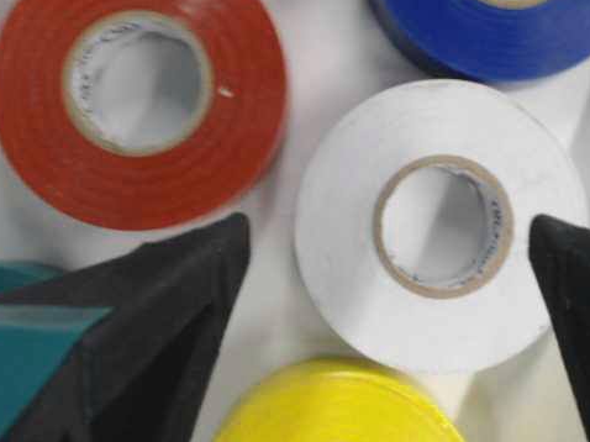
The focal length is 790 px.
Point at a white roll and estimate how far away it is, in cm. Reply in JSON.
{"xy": [419, 319], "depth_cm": 19.3}
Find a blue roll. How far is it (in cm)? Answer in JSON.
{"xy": [459, 33], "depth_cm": 20.0}
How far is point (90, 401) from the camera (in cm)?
10.3
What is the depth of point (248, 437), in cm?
19.2
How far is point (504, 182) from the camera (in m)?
0.195
